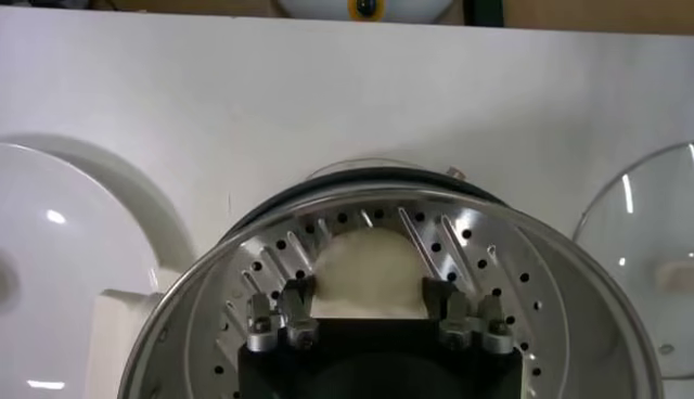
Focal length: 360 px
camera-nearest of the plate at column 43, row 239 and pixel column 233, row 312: pixel column 233, row 312
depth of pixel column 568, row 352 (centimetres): 25.9
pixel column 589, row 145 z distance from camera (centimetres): 38.9
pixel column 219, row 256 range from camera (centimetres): 20.0
